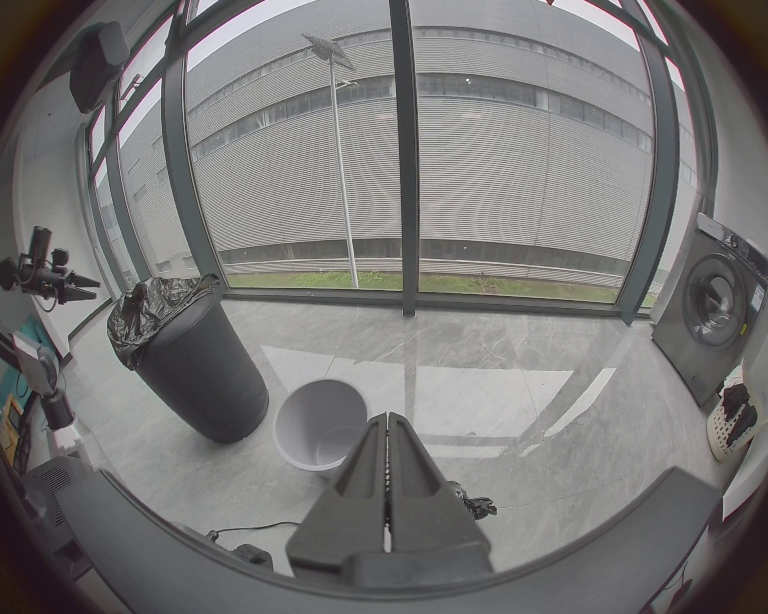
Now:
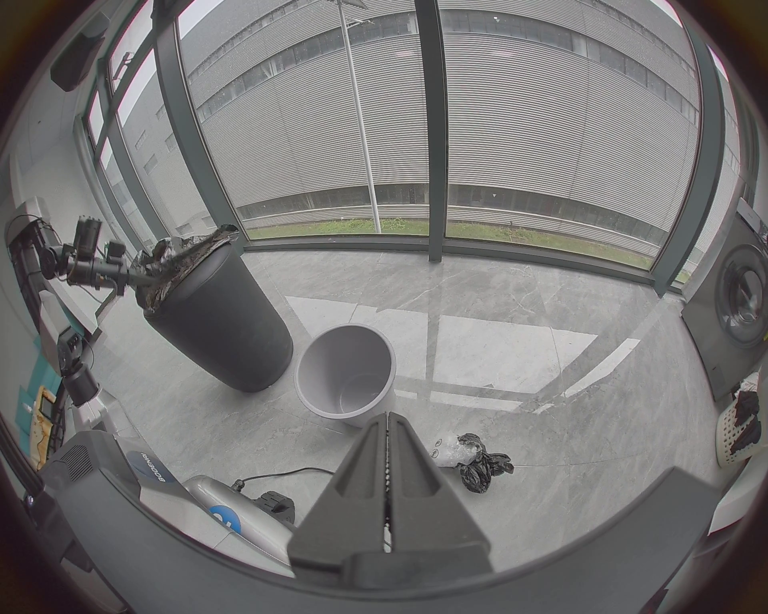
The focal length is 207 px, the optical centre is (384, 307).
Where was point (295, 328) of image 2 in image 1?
[271, 380]
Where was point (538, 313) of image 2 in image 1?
[509, 358]
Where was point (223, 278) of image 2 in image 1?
[205, 326]
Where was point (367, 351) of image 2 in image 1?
[344, 406]
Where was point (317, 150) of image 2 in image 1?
[301, 208]
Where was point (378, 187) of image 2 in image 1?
[356, 241]
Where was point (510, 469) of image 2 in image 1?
[494, 511]
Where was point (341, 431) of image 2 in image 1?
[318, 485]
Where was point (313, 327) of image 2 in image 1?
[290, 381]
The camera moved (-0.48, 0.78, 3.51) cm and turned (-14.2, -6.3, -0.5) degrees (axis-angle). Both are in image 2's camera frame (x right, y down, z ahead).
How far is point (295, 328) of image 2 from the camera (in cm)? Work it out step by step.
In image 1: (271, 380)
Lens distortion: too large to triangulate
Depth: about 85.2 cm
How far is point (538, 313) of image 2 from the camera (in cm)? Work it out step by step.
In image 1: (509, 358)
Lens distortion: too large to triangulate
Depth: about 72.8 cm
